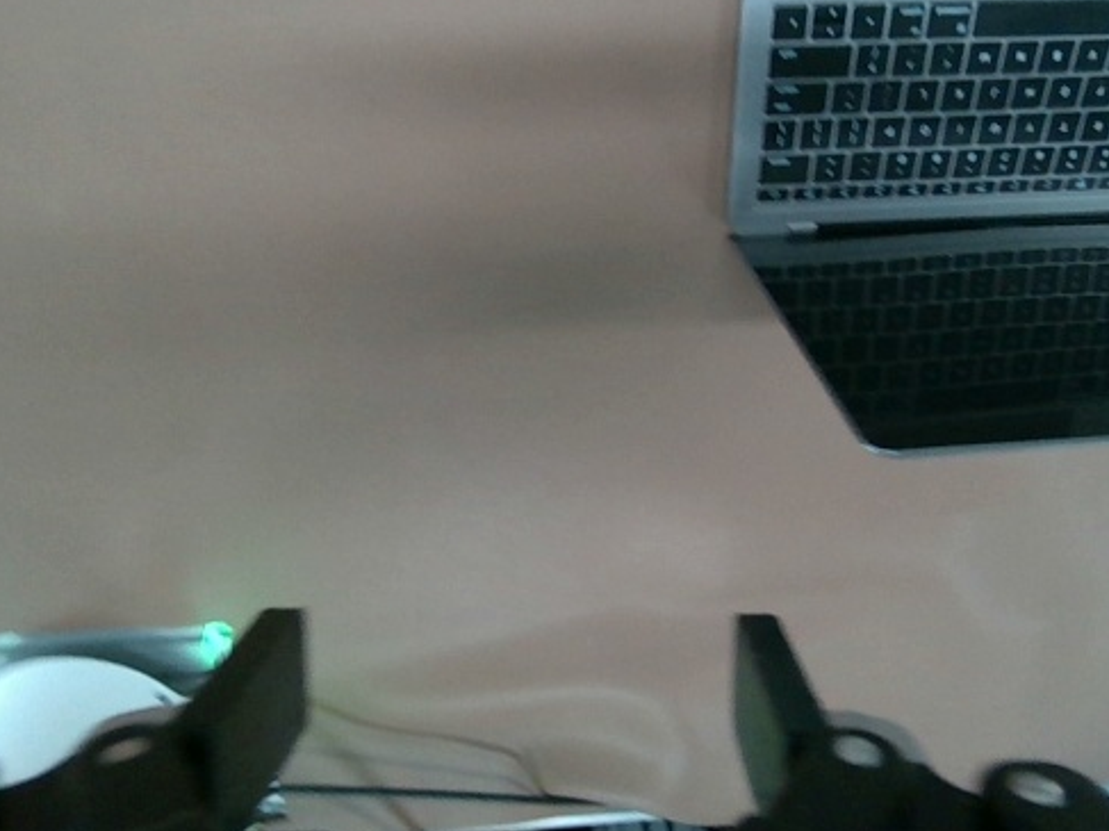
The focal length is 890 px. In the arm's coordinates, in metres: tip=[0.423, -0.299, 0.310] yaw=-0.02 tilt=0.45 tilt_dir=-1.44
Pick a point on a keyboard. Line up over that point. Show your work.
Keyboard: at (996, 94)
Spot straight below the gripper: (503, 111)
Offset right in the picture: about 0.248 m
Offset up in the picture: about -0.002 m
Picture right, in the arm's axes = (cos(yaw), sin(yaw)) = (cos(-0.02), sin(-0.02)) = (1.000, -0.020)
Picture up, in the arm's axes = (-sin(yaw), cos(yaw)) = (0.020, 1.000)
Move = offset right * picture right + offset up * picture up = 0.248 * (1.000, -0.020) + (-0.002) * (0.020, 1.000) = (0.248, -0.007) m
New position = tip + move = (0.423, -0.299) + (0.248, -0.007) = (0.671, -0.306) m
Distance to move = sqrt(0.248^2 + (-0.007)^2) = 0.248 m
Already lined up (within 0.02 m)? 0.248 >= 0.02, so no
